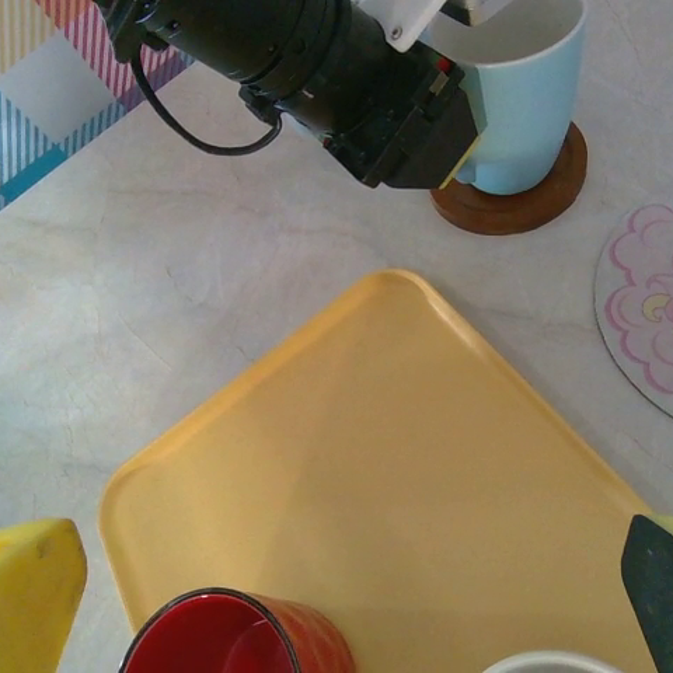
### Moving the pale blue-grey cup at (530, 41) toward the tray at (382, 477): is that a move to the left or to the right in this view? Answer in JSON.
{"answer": "left"}

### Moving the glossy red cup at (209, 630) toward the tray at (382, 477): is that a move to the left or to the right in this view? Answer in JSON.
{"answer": "right"}

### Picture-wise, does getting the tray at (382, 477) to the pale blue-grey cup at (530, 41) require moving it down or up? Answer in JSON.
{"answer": "up"}

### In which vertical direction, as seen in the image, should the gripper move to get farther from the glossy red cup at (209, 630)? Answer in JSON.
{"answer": "up"}

